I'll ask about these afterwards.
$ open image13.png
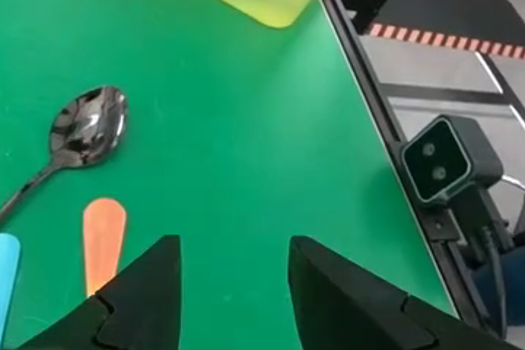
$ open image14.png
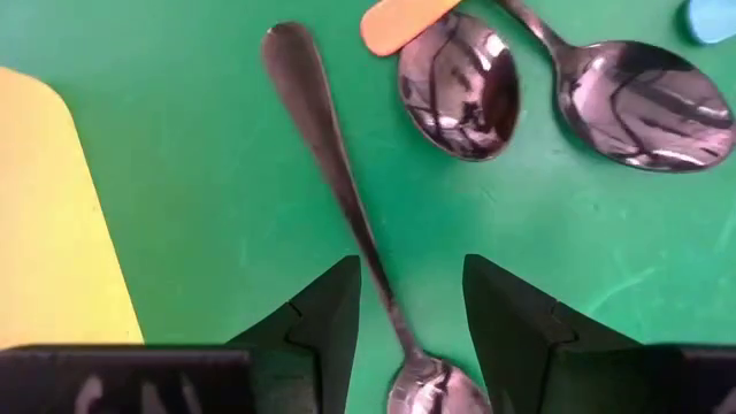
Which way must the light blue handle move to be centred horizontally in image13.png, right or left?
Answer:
Right.
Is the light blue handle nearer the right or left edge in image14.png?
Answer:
Right.
